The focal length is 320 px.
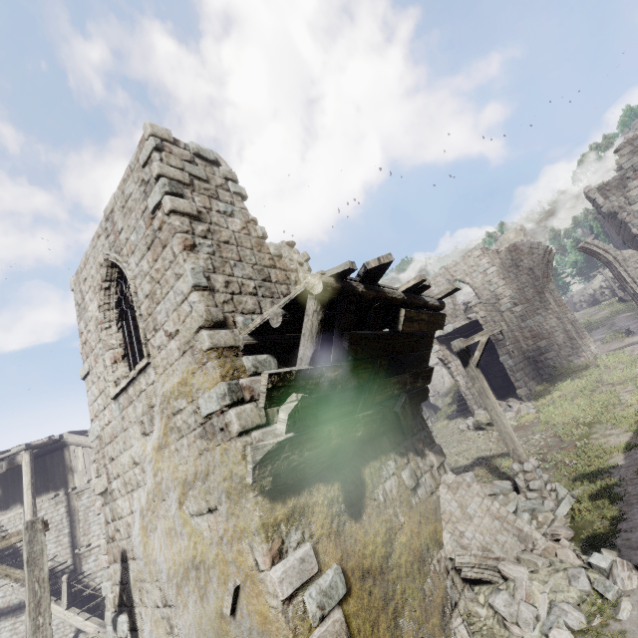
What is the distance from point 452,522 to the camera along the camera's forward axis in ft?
22.9

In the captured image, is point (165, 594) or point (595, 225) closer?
point (165, 594)

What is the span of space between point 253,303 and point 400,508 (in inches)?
195

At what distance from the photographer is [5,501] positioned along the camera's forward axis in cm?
1748

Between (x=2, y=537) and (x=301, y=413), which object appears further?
(x=2, y=537)

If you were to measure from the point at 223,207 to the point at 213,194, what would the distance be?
352 mm

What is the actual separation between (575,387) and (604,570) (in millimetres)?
13912

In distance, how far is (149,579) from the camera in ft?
19.9

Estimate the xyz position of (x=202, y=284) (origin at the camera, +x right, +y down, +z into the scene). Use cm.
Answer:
(-200, -59, 548)

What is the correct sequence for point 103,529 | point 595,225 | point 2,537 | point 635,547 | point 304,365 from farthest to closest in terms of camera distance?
1. point 595,225
2. point 103,529
3. point 635,547
4. point 2,537
5. point 304,365

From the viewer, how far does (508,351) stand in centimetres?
1992

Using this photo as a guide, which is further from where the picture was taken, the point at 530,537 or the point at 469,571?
the point at 530,537

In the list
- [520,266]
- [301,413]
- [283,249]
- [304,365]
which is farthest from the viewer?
[520,266]

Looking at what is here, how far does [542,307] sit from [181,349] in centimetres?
2467

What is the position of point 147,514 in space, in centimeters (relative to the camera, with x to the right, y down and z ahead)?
(-333, 379, 618)

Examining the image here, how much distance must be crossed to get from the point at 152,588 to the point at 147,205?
24.4 feet

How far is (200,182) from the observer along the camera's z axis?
6.94m

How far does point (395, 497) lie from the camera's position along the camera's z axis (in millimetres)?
6301

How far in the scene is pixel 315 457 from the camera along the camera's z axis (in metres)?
5.09

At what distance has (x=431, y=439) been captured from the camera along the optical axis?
8492mm

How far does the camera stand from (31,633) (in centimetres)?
493

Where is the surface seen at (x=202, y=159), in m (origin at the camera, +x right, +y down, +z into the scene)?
(-2.71, -3.71, 7.43)

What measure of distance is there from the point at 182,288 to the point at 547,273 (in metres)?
24.9
